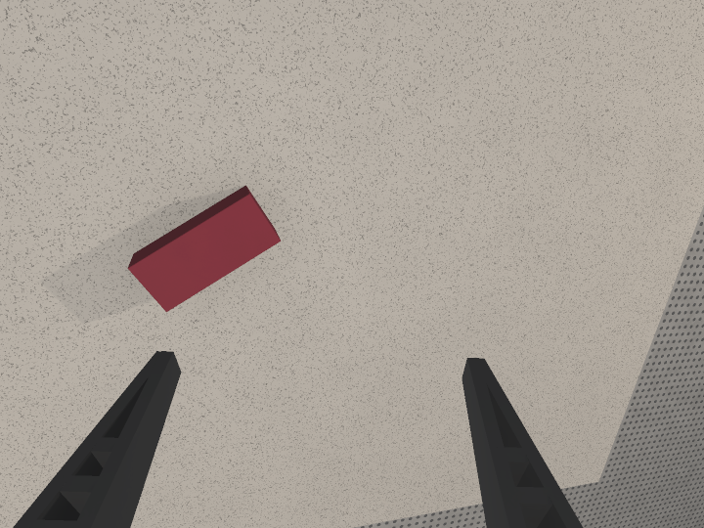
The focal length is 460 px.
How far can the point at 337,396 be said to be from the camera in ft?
1.337

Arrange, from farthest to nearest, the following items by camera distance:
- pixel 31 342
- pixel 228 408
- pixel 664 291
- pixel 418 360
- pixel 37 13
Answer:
pixel 664 291 → pixel 418 360 → pixel 228 408 → pixel 31 342 → pixel 37 13

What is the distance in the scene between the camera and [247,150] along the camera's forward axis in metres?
0.310

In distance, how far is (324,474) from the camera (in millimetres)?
436

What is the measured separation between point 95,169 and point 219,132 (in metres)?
0.080

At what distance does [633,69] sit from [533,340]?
9.98 inches

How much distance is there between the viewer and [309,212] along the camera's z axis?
0.339 metres

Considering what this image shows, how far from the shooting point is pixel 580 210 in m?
0.412

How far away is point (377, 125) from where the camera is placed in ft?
1.083

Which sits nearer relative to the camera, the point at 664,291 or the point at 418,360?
the point at 418,360

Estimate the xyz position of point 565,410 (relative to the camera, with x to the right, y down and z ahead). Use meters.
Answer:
(0.237, 0.162, 0.506)

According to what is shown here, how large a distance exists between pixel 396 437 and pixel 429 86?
0.320 m

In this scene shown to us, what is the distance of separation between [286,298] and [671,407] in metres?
2.277

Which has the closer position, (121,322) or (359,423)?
(121,322)

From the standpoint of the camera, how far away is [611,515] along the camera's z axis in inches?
85.93

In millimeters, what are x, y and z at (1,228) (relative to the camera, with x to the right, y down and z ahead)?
(-218, -22, 284)

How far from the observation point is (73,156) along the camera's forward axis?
0.282 m
